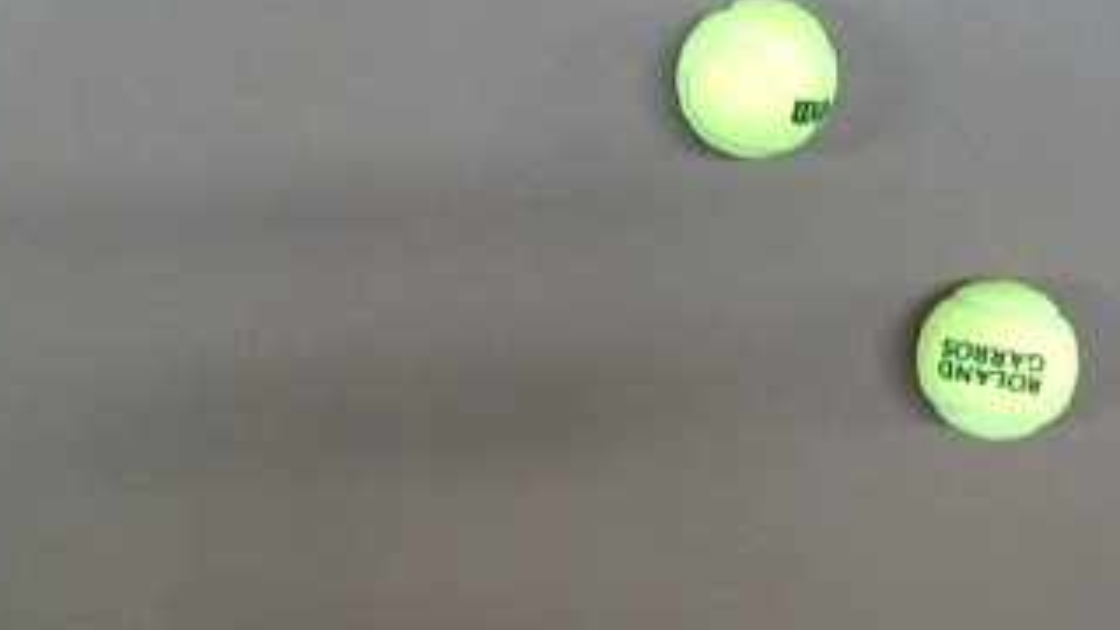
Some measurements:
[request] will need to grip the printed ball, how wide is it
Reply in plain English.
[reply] I'd say 7cm.
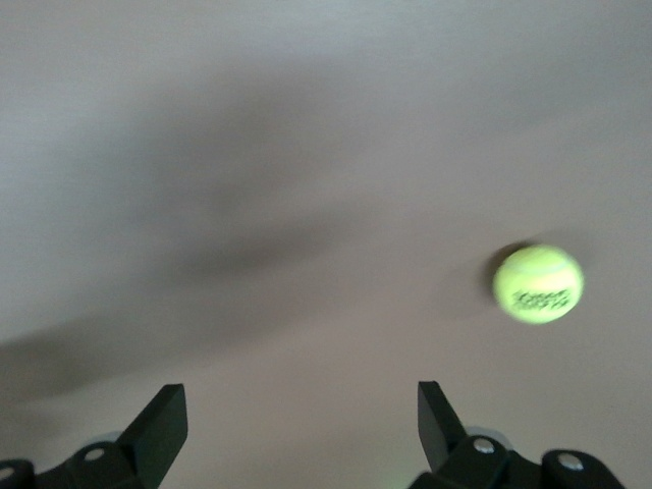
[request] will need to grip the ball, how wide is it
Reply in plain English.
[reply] I'd say 7cm.
